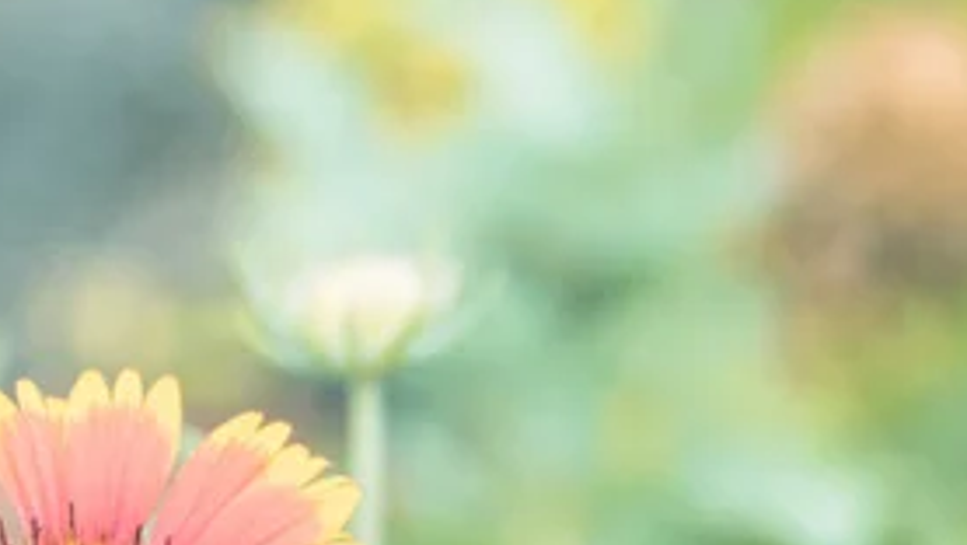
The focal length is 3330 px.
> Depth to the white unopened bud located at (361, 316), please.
The white unopened bud located at (361, 316) sits about 33.6 centimeters away.
